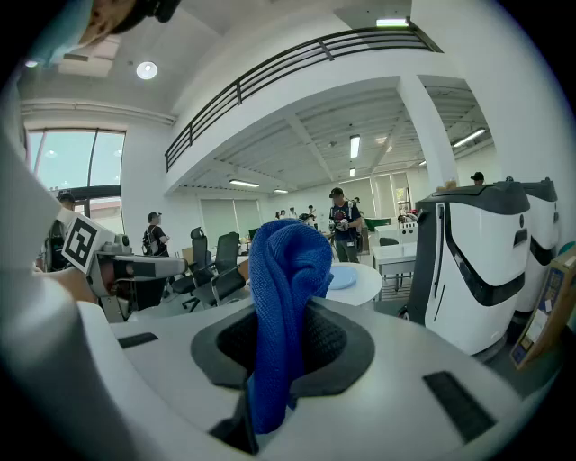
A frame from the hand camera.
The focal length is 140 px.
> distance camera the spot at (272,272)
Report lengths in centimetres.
8.6 centimetres.
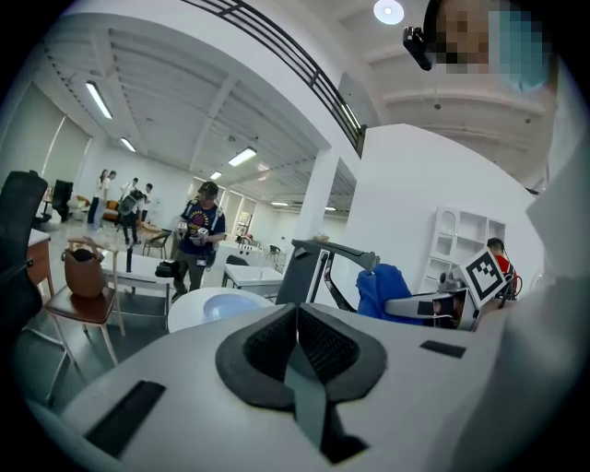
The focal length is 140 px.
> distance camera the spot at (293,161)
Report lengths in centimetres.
286.7 centimetres.
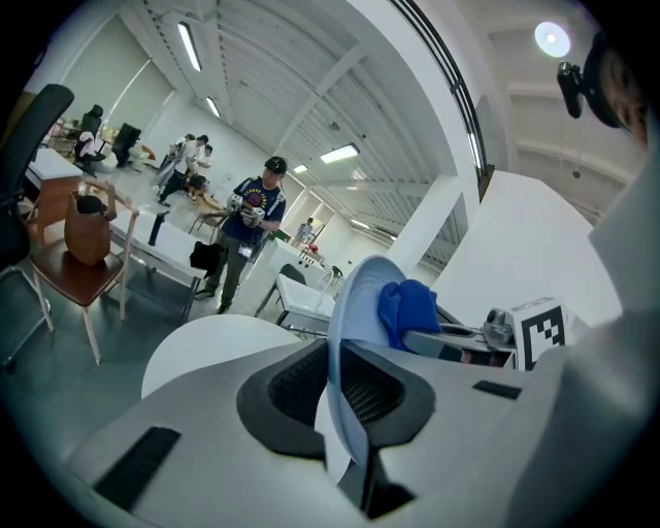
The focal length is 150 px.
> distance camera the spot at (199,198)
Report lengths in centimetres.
298.1 centimetres.
